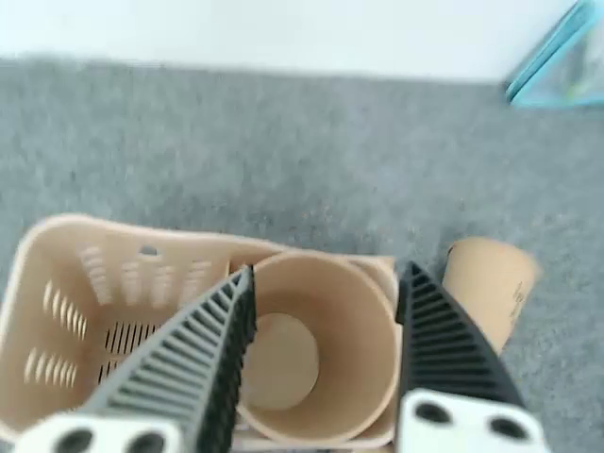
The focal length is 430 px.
> Estimate depth: the spot at (252, 124).
(A) 110 millimetres (B) 58 millimetres (C) 393 millimetres (D) 207 millimetres
C
> Could you estimate how far the spot at (119, 58) is from the camera?
(A) 380 millimetres (B) 826 millimetres
A
> Depth to the spot at (571, 357), please.
(A) 877 millimetres (B) 1913 millimetres (C) 402 millimetres
C
> Estimate how far from the lens the spot at (399, 79) is.
(A) 686 millimetres (B) 469 millimetres
B
> I'd like to know the distance between the spot at (252, 124) and the spot at (399, 79).
(A) 183 millimetres (B) 77 millimetres (C) 50 millimetres (D) 119 millimetres
A
> How far is the spot at (417, 241) from where the picture was taken?
(A) 397 millimetres (B) 215 millimetres (C) 732 millimetres (D) 1351 millimetres
A
